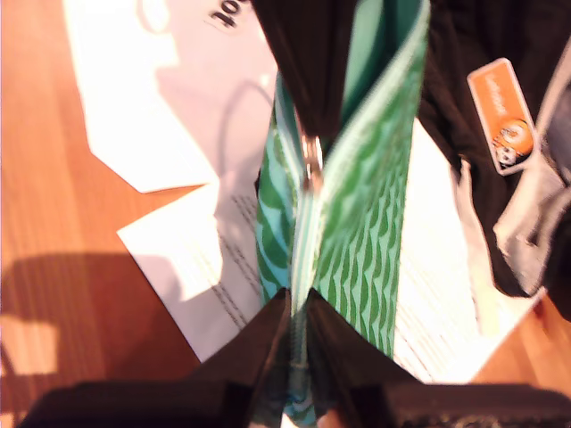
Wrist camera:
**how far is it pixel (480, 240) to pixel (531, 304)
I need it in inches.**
Estimated: 2.6 in.

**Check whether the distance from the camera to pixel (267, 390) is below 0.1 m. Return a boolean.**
True

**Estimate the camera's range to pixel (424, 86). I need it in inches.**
It's roughly 13.3 in from the lens.

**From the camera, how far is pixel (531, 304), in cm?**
Roughly 31.7 cm from the viewpoint.

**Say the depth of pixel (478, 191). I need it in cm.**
32.0 cm, roughly.

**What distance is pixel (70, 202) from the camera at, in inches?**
Pixel (70, 202) sits about 9.0 in away.

